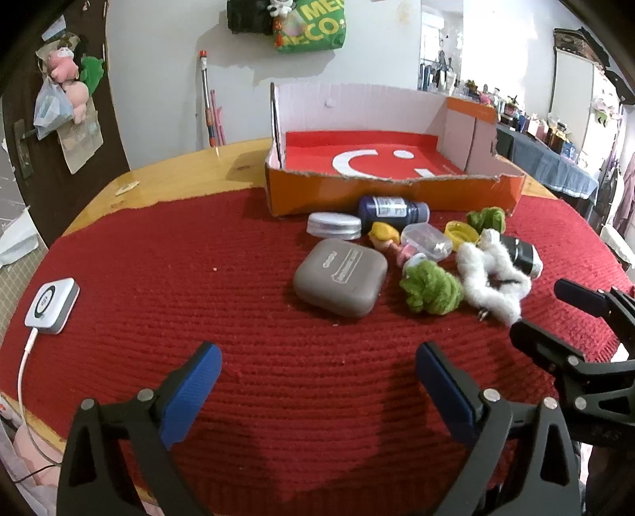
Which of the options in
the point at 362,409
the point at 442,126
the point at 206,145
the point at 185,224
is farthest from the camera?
the point at 206,145

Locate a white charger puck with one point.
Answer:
(50, 304)

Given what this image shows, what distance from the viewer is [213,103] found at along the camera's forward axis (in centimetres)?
92.4

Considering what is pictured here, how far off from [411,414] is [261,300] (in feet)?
0.346

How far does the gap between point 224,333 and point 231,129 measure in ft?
4.349

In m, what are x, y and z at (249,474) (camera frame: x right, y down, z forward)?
(-0.030, 0.088, 0.077)

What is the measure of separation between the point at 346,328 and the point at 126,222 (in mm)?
284

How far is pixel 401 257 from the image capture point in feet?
0.494

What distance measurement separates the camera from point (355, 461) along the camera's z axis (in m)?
0.082

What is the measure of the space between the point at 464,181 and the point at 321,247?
0.135 meters

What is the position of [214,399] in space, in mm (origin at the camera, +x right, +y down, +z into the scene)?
(-52, 62, 103)

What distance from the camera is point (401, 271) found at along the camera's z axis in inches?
6.22

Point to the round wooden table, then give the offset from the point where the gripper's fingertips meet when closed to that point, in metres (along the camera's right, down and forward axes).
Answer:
[166,178], offset (-0.249, -0.193, 0.191)

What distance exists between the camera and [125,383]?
102 mm

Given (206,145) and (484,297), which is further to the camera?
(206,145)

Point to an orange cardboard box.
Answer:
[397,193]

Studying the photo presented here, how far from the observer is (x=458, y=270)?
151 mm

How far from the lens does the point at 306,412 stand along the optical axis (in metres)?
0.100

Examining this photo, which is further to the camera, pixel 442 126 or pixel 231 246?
pixel 442 126

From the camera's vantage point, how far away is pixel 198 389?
3.20 inches
